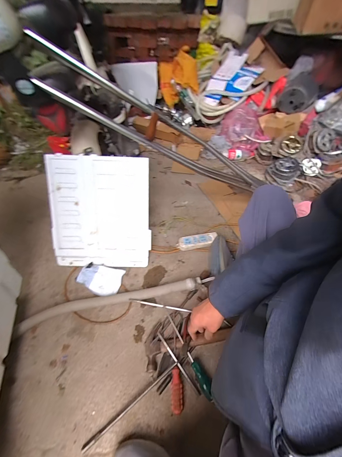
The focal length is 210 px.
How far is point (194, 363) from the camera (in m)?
0.598
